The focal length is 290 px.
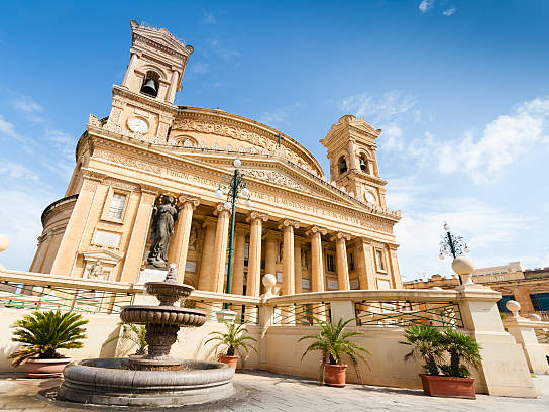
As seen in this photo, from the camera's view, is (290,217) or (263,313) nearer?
(263,313)

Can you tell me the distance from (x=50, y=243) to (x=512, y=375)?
27.2m

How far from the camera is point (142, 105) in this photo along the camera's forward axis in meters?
22.9

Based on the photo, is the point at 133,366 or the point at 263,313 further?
the point at 263,313

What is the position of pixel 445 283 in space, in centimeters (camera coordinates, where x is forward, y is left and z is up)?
(4367, -2496, -1130)

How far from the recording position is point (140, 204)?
58.9 feet

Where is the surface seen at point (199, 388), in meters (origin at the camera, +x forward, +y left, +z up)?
(4.60, 1.21, -2.92)

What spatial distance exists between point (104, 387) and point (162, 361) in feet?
4.41

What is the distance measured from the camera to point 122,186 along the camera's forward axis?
707 inches

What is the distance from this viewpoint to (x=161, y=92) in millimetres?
25282

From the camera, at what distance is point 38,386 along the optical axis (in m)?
5.34

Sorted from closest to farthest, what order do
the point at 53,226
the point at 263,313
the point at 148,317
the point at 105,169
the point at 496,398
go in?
the point at 148,317, the point at 496,398, the point at 263,313, the point at 105,169, the point at 53,226

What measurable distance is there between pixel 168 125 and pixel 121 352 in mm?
19048

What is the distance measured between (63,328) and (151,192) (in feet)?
41.7

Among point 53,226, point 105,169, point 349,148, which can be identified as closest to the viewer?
point 105,169

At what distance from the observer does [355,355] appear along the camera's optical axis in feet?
26.0

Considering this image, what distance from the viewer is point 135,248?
1690 centimetres

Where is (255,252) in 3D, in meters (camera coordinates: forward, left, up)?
(20.82, 1.37, -3.38)

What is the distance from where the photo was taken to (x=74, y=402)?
13.8 feet

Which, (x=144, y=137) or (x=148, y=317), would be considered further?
(x=144, y=137)

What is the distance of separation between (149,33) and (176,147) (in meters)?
14.5

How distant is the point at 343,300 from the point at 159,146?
1644 cm

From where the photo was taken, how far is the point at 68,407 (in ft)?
12.8
